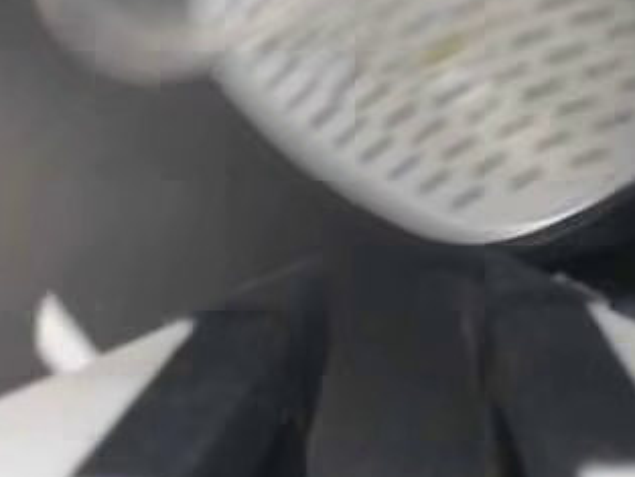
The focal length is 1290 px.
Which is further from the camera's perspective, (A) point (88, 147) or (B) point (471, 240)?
(A) point (88, 147)

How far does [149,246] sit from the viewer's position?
1.212 feet

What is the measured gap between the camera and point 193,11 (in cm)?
38.6

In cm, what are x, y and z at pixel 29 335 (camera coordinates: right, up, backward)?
(-8.6, -2.9, -38.8)

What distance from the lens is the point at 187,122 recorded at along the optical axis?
374 mm

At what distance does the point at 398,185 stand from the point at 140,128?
128 millimetres

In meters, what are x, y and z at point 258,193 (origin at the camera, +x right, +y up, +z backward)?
(-0.016, 0.012, -0.350)

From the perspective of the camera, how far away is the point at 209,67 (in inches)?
14.76

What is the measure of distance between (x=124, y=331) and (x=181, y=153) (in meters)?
0.053

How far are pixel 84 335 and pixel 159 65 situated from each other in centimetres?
8.3

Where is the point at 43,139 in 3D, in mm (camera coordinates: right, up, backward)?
(-86, 31, -411)

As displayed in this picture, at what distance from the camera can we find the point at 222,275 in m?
0.349

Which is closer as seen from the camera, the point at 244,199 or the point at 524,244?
the point at 524,244

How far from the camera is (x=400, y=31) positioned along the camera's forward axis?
290 millimetres

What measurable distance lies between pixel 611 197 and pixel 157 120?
16.9cm

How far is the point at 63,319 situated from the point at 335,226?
0.098 m

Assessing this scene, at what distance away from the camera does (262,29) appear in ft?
1.022

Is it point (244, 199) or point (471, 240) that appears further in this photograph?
point (244, 199)

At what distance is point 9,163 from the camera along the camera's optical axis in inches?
16.46

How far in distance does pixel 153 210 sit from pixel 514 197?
140 mm

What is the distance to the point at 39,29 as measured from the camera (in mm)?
428
